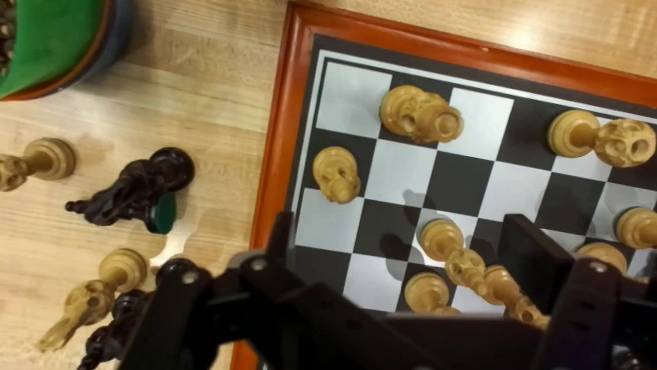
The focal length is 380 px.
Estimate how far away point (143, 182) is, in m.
0.202
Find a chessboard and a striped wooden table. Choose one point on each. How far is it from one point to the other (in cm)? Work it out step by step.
Chessboard: at (400, 169), depth ≈ 24.6 cm
Striped wooden table: at (215, 108), depth ≈ 25.2 cm
Offset in the image plane ≈ 12.9 cm
Depth offset = 25.2 - 24.6 = 0.6 cm
Straight-line distance = sqrt(offset in the image plane^2 + depth offset^2) = sqrt(12.9^2 + 0.6^2) = 12.9 cm
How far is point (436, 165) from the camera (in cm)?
24.6
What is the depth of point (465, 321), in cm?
9.4
